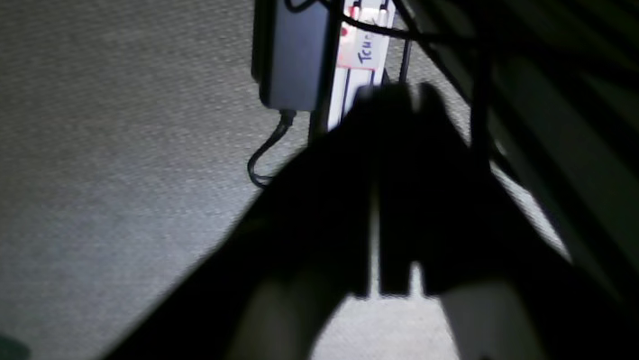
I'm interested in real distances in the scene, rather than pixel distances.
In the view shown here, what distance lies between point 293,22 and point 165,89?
20.6 centimetres

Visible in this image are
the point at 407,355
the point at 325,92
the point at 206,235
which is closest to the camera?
the point at 325,92

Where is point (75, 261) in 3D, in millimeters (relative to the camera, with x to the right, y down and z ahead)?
(-373, 126, 836)

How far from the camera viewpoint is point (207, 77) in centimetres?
64.5

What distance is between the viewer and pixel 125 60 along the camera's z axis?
627 mm

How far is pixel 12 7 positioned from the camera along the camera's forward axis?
58.3 centimetres

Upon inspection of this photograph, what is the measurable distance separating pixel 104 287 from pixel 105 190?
0.214m

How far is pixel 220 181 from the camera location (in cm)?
75.6

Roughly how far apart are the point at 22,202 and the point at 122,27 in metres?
0.317

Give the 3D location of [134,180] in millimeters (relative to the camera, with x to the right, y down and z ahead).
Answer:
(-256, 1, 744)

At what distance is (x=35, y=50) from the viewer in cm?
61.5

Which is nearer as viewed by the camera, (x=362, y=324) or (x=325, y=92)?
(x=325, y=92)

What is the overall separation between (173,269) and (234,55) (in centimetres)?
41.0

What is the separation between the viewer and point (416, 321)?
40.99 inches

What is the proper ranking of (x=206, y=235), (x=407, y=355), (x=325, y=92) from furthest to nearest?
(x=407, y=355) → (x=206, y=235) → (x=325, y=92)

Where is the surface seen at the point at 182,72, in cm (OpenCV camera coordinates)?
(-16.6, -13.4, 64.0)

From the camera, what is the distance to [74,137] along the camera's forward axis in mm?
692

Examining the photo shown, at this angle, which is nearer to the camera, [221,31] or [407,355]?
[221,31]

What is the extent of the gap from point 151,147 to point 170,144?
0.026m

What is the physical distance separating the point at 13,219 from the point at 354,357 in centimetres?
69.2

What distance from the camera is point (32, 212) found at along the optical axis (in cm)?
76.7

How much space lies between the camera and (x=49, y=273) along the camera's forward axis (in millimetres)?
851

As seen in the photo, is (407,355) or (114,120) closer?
(114,120)
